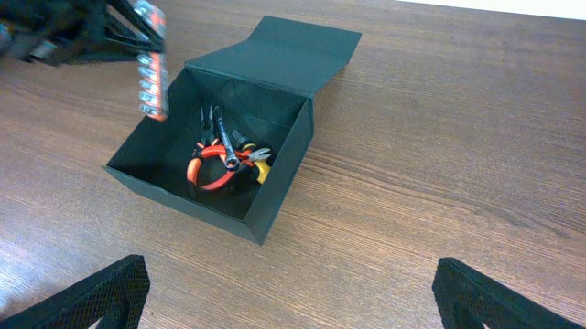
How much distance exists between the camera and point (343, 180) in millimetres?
403

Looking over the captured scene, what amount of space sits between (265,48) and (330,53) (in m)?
0.115

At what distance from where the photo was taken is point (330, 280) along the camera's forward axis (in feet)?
1.122

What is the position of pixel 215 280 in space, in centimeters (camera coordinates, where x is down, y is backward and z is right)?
(14.0, -35.4, -8.9)

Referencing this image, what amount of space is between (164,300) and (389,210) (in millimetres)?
295

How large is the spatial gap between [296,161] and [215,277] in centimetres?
17.7

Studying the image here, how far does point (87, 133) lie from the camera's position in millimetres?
491

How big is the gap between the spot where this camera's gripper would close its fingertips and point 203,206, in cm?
23.4

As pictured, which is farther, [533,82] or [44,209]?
[533,82]

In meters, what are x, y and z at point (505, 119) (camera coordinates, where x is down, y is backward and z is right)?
(-0.064, -0.428, 0.314)

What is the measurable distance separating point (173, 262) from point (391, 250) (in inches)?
10.53

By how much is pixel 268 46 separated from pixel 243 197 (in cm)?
30.2

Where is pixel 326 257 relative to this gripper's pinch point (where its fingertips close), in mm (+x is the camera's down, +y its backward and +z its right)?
(78, -261, 43)

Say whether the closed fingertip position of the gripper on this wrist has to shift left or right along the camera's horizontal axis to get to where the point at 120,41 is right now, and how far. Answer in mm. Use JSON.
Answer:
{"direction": "left", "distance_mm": 143}

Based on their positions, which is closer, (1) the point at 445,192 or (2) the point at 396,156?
(1) the point at 445,192

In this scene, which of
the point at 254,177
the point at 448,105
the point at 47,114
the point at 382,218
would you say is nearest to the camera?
the point at 382,218

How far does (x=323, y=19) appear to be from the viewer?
583 mm

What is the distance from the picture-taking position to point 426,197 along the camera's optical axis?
38.0 centimetres

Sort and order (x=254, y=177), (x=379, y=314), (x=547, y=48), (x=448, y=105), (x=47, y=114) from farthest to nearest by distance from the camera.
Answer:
(x=47, y=114) → (x=547, y=48) → (x=448, y=105) → (x=254, y=177) → (x=379, y=314)

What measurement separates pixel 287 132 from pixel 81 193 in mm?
317

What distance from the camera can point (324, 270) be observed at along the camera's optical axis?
348 millimetres

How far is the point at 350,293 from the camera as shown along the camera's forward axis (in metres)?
0.333

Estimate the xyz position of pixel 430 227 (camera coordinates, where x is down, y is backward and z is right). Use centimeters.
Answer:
(7.8, -36.1, 17.1)

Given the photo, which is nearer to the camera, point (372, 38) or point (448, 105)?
point (448, 105)

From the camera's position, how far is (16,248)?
401mm

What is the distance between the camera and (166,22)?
62.7cm

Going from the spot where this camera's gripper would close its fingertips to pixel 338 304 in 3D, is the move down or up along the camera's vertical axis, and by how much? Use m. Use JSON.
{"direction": "down", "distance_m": 0.123}
